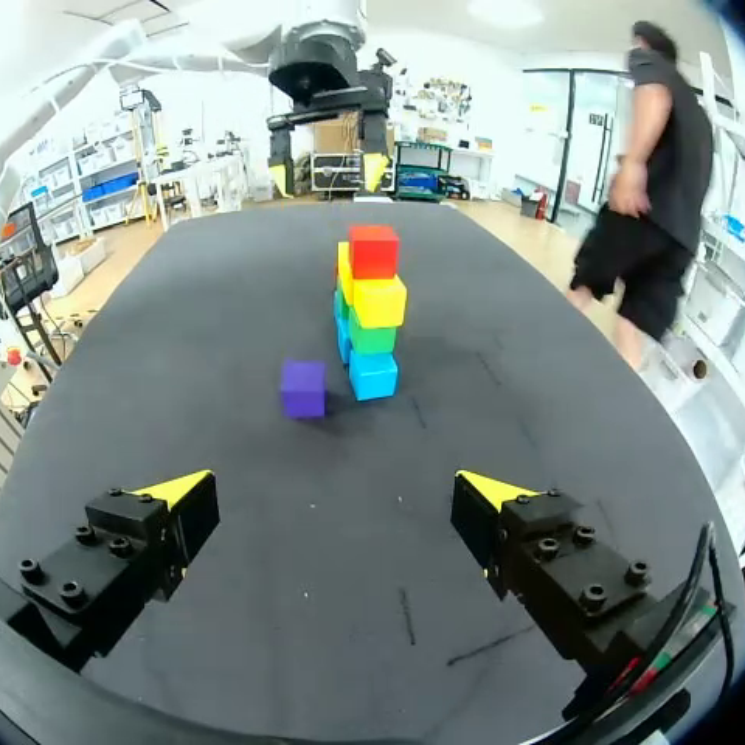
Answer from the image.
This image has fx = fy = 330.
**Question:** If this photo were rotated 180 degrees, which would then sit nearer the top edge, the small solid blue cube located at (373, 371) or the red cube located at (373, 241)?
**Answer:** the small solid blue cube

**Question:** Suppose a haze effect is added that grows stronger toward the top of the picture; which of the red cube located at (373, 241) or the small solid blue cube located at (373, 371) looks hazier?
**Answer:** the red cube

